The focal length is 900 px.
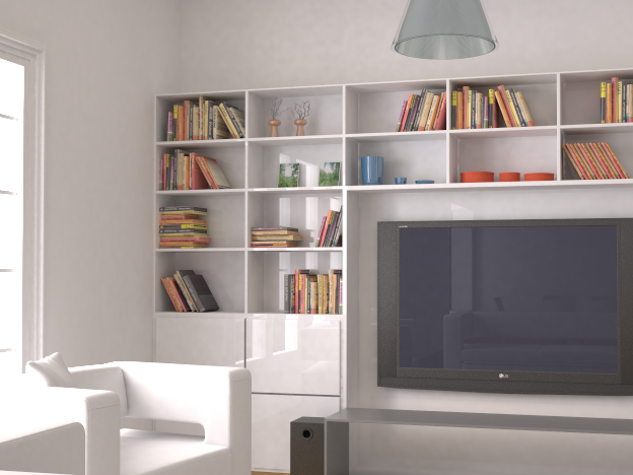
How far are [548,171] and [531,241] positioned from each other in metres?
0.46

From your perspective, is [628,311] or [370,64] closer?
[628,311]

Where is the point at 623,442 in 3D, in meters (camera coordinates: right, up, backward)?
(1.87, -1.25, -5.36)

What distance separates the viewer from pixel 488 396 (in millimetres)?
5635

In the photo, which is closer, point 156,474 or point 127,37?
point 156,474

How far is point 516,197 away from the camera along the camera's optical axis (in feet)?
18.4

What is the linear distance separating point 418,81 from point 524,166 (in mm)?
859

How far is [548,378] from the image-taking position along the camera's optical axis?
544 centimetres

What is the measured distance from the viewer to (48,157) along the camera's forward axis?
5.06 metres

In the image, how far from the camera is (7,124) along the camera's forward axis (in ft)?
15.8

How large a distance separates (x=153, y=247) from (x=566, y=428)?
295cm

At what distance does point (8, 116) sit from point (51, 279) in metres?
0.91

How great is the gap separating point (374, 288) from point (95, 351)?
179 centimetres

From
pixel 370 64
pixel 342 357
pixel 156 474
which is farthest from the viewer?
pixel 370 64

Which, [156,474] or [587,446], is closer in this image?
[156,474]

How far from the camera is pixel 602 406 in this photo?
213 inches

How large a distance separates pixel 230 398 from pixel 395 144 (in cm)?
238

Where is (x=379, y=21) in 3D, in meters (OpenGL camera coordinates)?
(0.43, 1.45, -6.05)

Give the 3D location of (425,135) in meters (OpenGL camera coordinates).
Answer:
(0.68, 0.64, -5.61)

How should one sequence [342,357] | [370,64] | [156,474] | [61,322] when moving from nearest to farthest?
[156,474]
[61,322]
[342,357]
[370,64]

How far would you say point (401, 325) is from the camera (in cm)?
576

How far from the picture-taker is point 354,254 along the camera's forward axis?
5846 mm

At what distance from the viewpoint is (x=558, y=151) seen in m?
5.27
